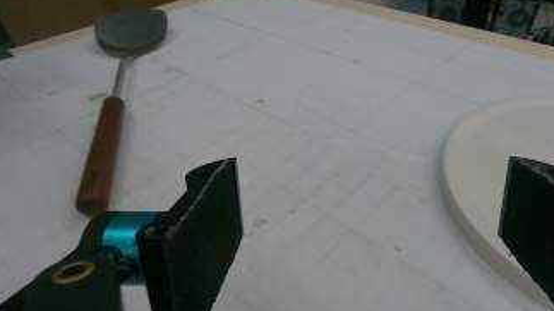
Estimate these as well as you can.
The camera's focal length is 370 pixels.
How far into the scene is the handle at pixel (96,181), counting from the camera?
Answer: Approximately 0.238 m.
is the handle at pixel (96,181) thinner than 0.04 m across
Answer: Yes.
